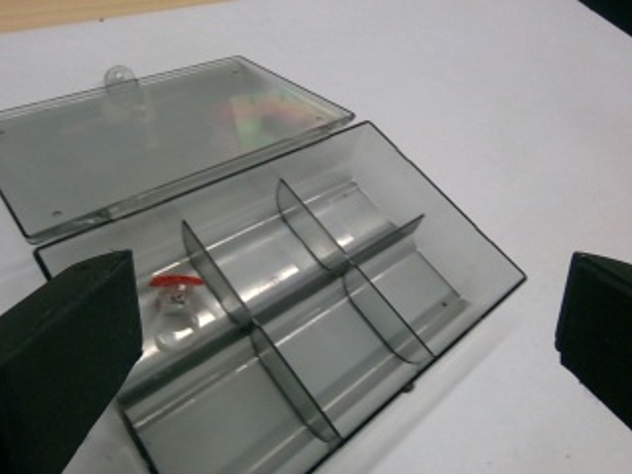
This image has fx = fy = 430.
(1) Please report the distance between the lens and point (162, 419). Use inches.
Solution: 6.9 inches
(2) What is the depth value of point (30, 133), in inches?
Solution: 9.0 inches
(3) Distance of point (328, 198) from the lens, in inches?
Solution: 10.5 inches
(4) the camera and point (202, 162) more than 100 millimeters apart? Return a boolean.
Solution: true
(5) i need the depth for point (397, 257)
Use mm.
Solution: 254 millimeters
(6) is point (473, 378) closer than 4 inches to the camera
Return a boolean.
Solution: false
